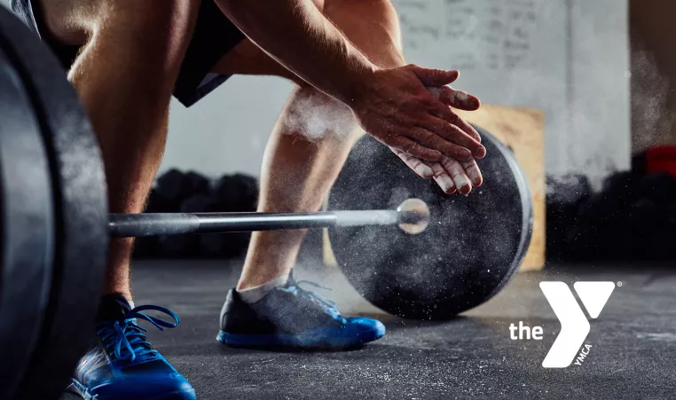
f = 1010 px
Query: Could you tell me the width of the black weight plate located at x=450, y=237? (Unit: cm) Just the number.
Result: 38.7
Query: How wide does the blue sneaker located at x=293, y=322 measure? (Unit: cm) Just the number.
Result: 11.8
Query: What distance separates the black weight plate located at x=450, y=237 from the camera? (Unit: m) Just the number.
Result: 1.951
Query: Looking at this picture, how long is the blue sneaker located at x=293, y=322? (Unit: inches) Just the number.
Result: 11.4
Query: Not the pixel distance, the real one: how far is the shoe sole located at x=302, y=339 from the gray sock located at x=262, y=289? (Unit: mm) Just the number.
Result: 124
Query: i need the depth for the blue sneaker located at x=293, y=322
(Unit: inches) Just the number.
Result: 71.3
